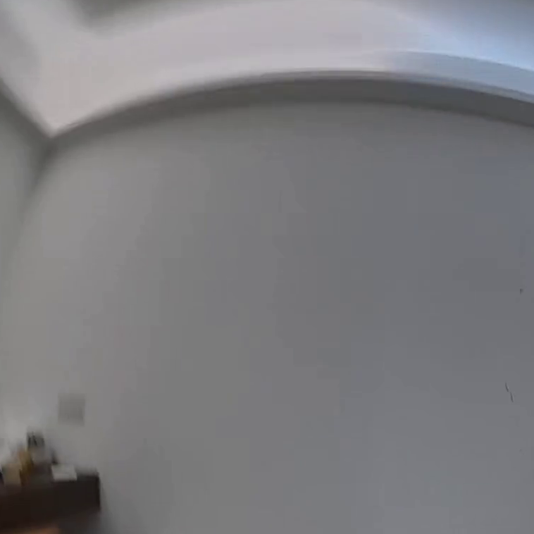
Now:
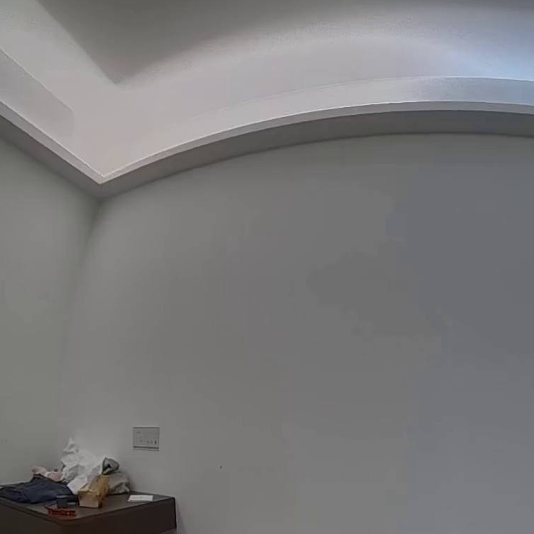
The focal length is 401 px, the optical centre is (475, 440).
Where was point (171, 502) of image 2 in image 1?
[96, 479]
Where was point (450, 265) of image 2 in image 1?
[395, 241]
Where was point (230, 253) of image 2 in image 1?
[171, 217]
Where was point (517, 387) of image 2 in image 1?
[455, 367]
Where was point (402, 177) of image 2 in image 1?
[355, 148]
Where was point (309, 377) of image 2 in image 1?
[242, 349]
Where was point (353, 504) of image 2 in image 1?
[281, 483]
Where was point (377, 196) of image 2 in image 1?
[327, 166]
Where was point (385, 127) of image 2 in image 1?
[343, 97]
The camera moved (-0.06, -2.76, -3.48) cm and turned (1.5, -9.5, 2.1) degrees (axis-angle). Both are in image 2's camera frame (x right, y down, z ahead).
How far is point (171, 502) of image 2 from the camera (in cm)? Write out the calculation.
Match in image 1: (96, 479)
Lens distortion: too large to triangulate
Depth by eye ~ 135.4 cm
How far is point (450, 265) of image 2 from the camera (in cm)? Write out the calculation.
Match in image 1: (395, 241)
Lens distortion: too large to triangulate
Depth by eye ~ 141.1 cm
